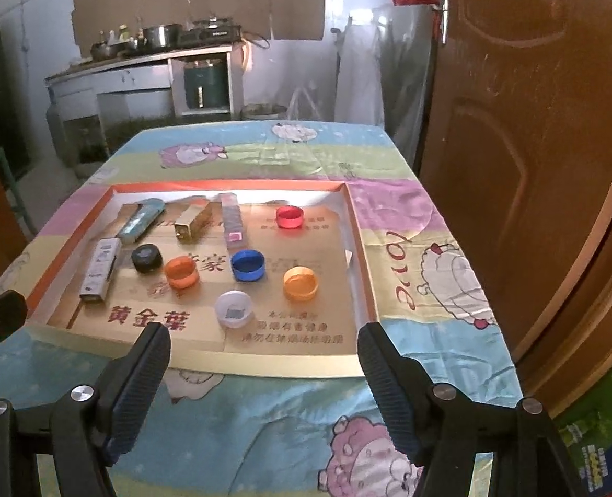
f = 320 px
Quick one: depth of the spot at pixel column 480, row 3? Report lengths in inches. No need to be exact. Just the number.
22
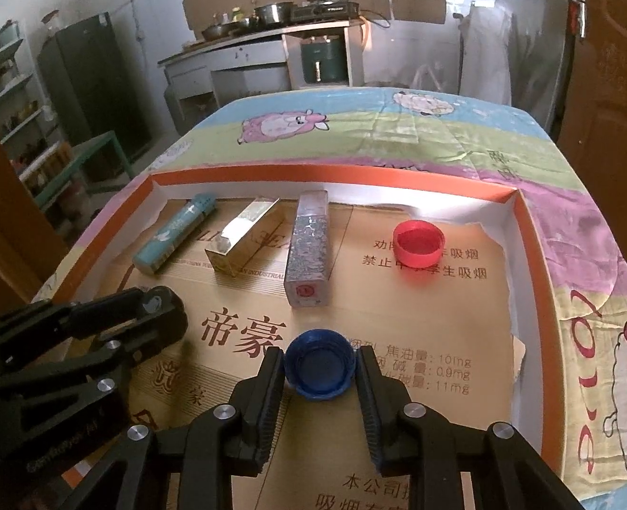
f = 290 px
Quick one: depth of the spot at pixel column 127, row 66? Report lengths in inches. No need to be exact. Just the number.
71
